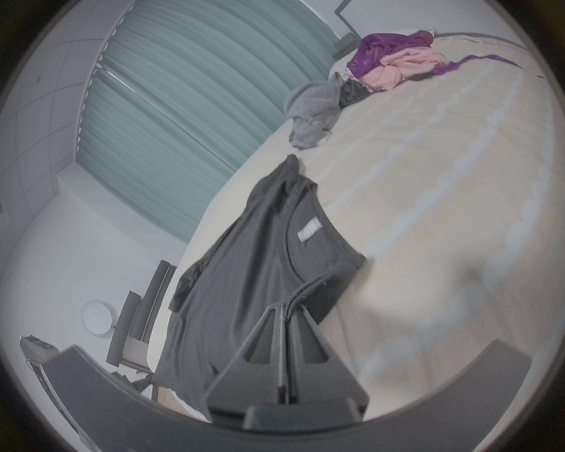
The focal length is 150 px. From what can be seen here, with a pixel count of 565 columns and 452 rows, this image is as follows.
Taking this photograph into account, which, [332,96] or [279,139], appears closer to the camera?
[332,96]

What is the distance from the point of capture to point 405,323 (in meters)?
0.070

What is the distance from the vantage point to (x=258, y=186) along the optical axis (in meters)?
0.372

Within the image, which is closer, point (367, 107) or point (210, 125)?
point (367, 107)

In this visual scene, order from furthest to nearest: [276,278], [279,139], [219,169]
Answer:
[219,169] → [279,139] → [276,278]

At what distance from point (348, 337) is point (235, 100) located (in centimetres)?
168.9

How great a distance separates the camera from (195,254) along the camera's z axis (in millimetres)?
601

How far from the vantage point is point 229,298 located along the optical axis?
0.217 m

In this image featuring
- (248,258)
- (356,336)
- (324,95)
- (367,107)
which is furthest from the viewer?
(324,95)

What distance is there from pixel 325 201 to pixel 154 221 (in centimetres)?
277.5

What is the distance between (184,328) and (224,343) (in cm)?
21.5

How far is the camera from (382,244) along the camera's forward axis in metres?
0.113

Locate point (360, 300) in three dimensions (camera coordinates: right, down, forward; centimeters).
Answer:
(6.0, 5.6, 10.1)

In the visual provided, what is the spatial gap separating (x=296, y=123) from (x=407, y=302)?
394 millimetres

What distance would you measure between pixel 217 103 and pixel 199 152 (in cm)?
54.9

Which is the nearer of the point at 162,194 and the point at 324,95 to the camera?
the point at 324,95

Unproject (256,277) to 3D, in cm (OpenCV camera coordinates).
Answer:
(-3.6, 7.1, 20.5)

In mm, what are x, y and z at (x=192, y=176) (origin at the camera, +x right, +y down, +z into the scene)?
(-1059, -587, 1599)

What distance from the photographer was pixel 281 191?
0.893 feet

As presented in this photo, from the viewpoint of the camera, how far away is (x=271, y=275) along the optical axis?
0.614 ft

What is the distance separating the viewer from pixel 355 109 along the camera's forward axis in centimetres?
29.0

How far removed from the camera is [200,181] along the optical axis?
1.650m

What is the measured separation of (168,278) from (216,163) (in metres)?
1.783
